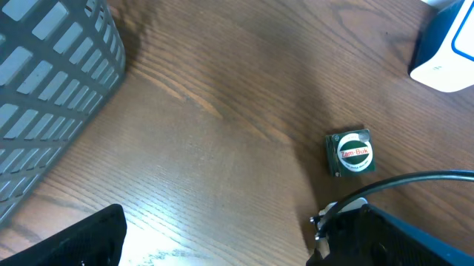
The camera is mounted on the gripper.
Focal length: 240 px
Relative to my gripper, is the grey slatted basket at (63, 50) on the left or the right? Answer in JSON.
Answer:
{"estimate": "left"}
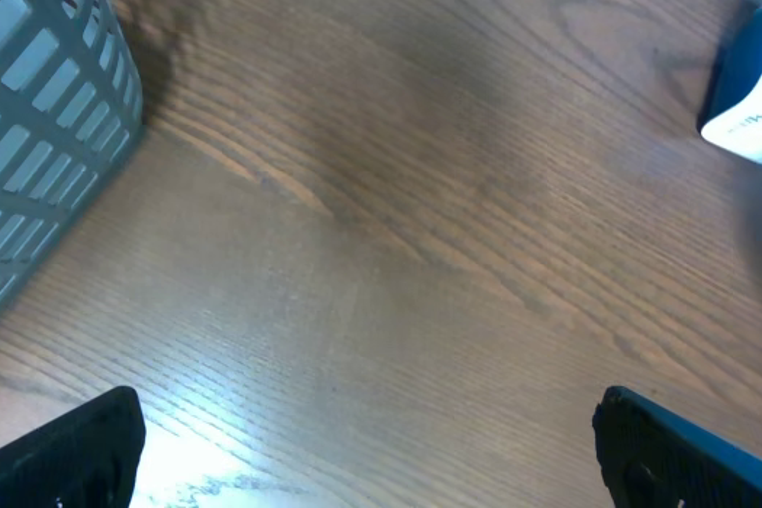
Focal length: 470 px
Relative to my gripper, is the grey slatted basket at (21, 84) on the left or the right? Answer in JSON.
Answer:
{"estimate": "left"}
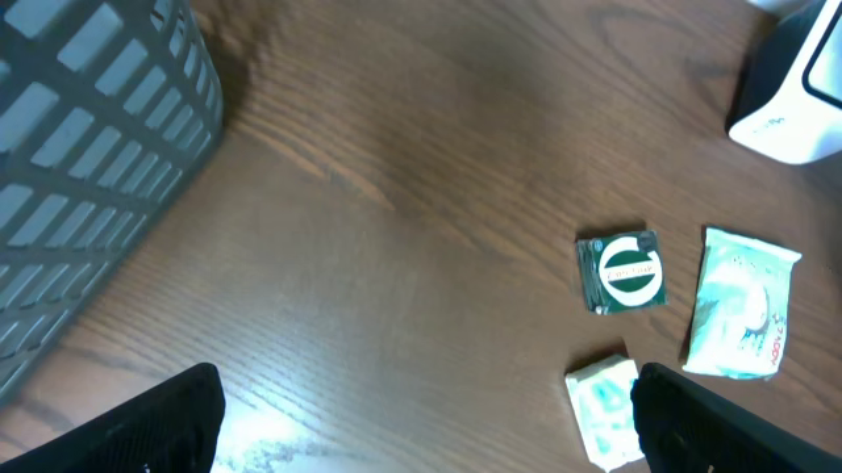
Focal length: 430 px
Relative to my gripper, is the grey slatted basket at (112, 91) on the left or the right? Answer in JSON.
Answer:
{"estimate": "left"}
